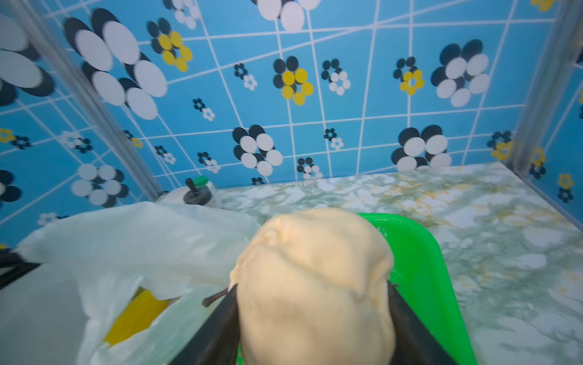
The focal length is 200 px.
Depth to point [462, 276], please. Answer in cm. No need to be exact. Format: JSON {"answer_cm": 34}
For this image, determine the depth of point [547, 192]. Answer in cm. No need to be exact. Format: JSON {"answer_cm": 48}
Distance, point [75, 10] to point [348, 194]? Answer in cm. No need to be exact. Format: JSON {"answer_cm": 83}
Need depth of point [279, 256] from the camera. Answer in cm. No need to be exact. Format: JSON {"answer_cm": 8}
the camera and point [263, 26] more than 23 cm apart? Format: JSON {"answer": true}
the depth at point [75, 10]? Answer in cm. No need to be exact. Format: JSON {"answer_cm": 52}
